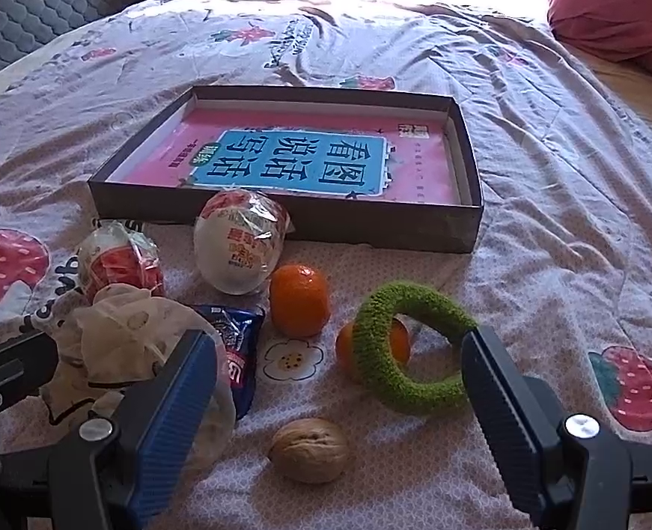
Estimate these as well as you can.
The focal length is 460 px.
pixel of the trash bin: No trash bin visible
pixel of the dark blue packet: (239, 345)
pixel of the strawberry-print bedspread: (534, 158)
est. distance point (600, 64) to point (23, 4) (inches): 48.8
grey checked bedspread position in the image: Grey checked bedspread not found
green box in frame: Nope
